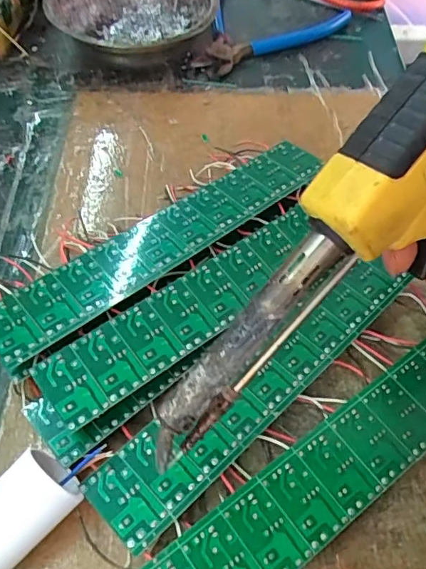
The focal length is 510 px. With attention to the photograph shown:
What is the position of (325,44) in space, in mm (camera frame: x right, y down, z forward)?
(97, -205, 440)

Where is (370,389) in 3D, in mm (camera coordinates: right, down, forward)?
(75, 50, 240)

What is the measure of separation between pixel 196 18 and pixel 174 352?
1.050ft

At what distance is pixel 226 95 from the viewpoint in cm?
39.5

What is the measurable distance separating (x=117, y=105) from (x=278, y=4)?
208 millimetres

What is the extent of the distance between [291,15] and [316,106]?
0.14 metres

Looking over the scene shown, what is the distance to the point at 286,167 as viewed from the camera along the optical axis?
0.998 ft

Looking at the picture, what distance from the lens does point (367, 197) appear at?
0.16m

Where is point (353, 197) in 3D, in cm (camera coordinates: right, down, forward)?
(4.4, -2.7, 15.8)

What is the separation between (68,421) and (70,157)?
0.660 feet

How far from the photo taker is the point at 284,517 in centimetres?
20.9

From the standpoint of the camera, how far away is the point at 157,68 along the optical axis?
403 millimetres

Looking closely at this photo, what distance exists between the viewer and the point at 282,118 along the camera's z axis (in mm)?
381

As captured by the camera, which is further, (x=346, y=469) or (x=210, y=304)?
(x=210, y=304)

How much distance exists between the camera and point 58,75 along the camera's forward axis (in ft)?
1.35

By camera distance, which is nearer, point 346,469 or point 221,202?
point 346,469

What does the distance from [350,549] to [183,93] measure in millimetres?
330

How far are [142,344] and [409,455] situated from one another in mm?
131

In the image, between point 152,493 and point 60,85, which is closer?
point 152,493

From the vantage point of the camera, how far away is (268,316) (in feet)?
0.56

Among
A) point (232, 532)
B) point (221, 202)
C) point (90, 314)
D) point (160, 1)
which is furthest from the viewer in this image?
point (160, 1)

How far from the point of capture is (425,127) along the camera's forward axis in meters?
0.15

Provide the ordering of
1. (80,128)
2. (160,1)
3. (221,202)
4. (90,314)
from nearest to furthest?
(90,314)
(221,202)
(80,128)
(160,1)
